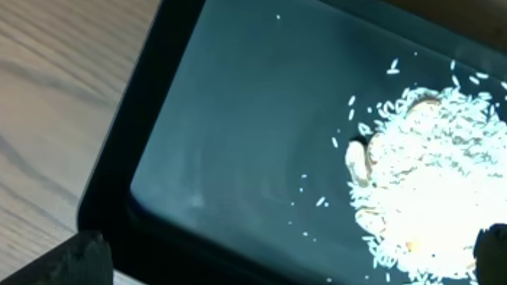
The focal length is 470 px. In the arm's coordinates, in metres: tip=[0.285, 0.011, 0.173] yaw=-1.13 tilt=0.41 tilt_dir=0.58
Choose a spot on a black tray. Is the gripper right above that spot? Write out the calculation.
Black tray: at (213, 100)
Where the gripper would land: (304, 127)
Offset right in the picture ≈ -0.055 m
Offset up in the picture ≈ 0.015 m
Picture right, in the arm's axes = (cos(yaw), sin(yaw)) = (cos(-1.13), sin(-1.13)) = (0.427, -0.904)
Picture up, in the arm's axes = (-sin(yaw), cos(yaw)) = (0.904, 0.427)
Move = offset right × picture right + offset up × picture up = -0.055 × (0.427, -0.904) + 0.015 × (0.904, 0.427) = (-0.010, 0.056) m
Goal = tip + move = (0.285, 0.011) + (-0.010, 0.056) = (0.275, 0.067) m
Length of the move = √((-0.010)² + 0.056²) = 0.057 m
Lined up (within 0.02 m)? 0.057 ≥ 0.02, so no
